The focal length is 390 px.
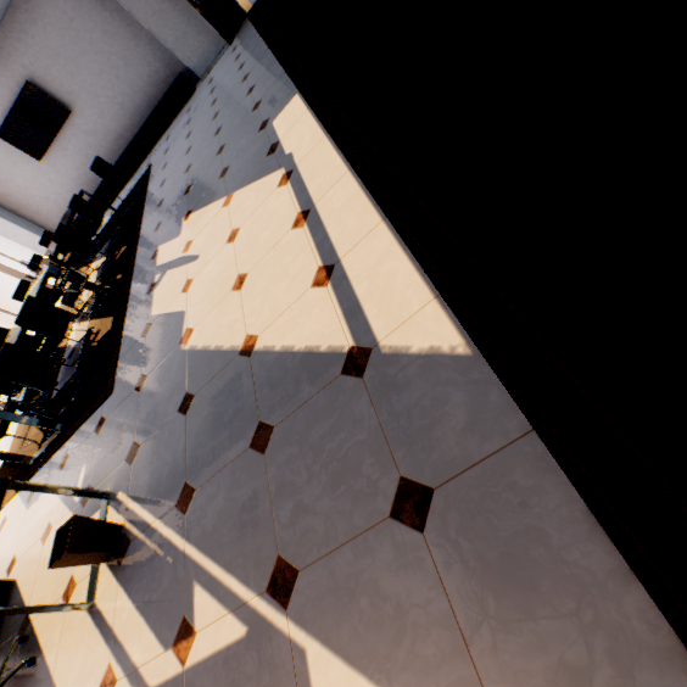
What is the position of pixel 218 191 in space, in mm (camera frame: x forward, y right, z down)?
(4596, -1478, -1811)

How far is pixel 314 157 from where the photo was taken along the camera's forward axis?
10.8 ft

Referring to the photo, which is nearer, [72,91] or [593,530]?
[593,530]

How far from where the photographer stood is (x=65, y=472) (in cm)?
419

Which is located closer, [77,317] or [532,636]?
[532,636]

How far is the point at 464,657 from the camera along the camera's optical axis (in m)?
1.23

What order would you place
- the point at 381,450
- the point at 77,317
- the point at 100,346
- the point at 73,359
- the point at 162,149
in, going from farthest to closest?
the point at 162,149, the point at 77,317, the point at 73,359, the point at 100,346, the point at 381,450

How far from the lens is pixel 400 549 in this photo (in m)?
1.49

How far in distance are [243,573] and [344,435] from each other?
86cm

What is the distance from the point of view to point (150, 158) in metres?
8.62

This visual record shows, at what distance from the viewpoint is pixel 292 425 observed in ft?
7.07

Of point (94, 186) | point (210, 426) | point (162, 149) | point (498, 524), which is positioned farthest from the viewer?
point (94, 186)

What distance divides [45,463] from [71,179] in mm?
7696

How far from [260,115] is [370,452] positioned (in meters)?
4.61

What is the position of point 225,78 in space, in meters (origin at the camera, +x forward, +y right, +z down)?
(6.89, -2.11, -4.78)

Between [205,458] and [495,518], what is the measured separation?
190cm

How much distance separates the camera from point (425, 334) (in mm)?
1800

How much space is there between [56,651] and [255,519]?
7.06ft

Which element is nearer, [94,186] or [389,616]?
[389,616]

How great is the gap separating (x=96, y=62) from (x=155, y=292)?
6.80m

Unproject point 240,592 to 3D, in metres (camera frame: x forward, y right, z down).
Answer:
(1.94, -0.50, 1.20)

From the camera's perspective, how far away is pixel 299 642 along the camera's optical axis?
1628mm

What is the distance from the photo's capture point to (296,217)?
121 inches
